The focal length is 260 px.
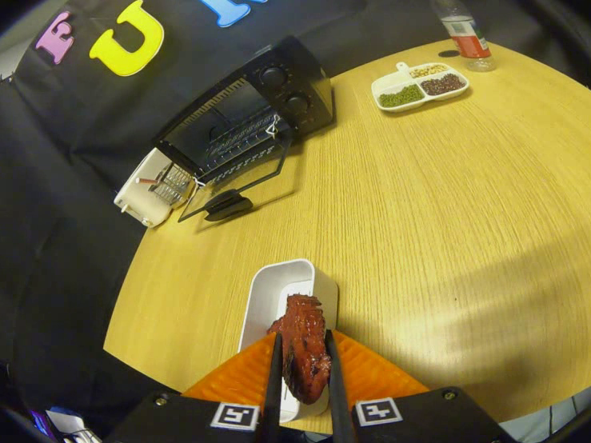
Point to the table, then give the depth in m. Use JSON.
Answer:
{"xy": [462, 200], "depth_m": 0.194}

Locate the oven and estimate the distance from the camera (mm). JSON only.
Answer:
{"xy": [249, 117], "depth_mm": 526}

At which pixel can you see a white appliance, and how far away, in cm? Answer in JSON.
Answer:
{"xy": [146, 187], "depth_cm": 59.0}

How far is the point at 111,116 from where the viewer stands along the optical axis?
681 mm

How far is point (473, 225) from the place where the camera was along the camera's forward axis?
17.5 cm

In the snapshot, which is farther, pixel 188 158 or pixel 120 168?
pixel 120 168

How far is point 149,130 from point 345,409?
0.962 metres

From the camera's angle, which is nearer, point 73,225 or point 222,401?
point 222,401

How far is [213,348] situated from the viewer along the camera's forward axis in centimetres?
26.6

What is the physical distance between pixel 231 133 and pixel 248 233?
0.312 meters

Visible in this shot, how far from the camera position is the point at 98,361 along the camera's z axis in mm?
674

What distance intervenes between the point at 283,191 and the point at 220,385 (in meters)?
0.317

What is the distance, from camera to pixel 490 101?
0.738ft

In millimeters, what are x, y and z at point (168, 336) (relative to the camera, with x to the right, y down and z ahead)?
(-202, 205, 337)

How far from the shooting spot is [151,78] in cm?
59.2

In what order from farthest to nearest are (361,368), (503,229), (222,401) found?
(503,229), (361,368), (222,401)

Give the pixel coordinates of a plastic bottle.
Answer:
[461,23]

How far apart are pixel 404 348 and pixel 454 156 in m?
0.212

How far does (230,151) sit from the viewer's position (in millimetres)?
452

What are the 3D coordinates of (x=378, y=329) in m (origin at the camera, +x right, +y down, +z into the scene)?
(0.065, 0.094, 0.177)

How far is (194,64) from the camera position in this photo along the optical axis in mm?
570

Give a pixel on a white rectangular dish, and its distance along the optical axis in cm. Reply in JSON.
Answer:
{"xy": [273, 295], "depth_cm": 24.3}
